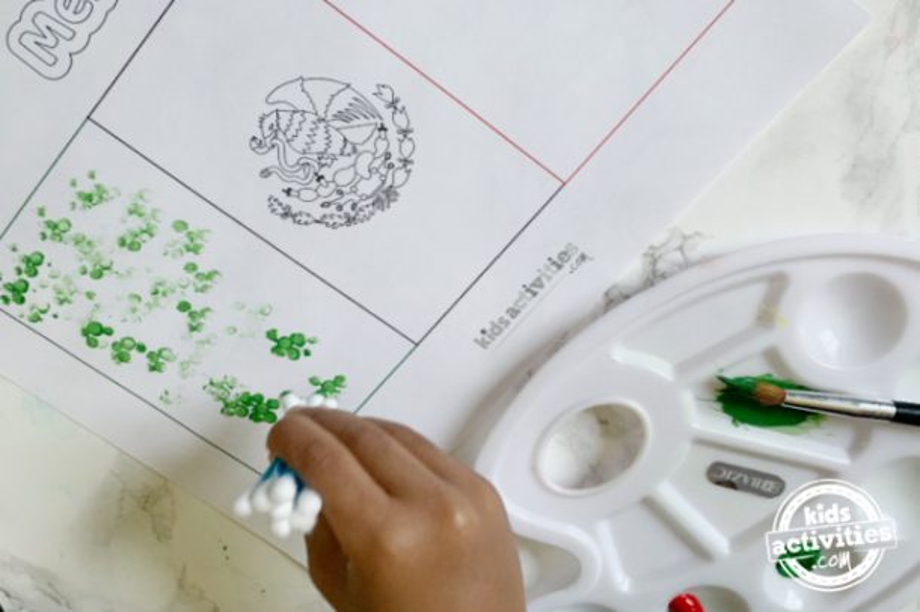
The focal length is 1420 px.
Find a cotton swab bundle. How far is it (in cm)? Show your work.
Location: (285, 487)
Edges: (273, 532), (311, 397)
Size in the image = sqrt((311 - 273)^2 + (532 - 397)^2) = 140 px
True size ≈ 3.7 cm
Distance = focal length * true size / size in the image = 1420 * 3.7 / 140 = 37.5 cm
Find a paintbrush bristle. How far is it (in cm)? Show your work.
Location: (756, 389)
Edges: (717, 377), (785, 398)
Size in the image = sqrt((785 - 717)^2 + (398 - 377)^2) = 71 px
True size ≈ 2.1 cm
Distance = focal length * true size / size in the image = 1420 * 2.1 / 71 = 42.0 cm
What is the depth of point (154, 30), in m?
0.408
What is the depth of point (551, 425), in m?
0.431
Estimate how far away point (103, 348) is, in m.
0.436
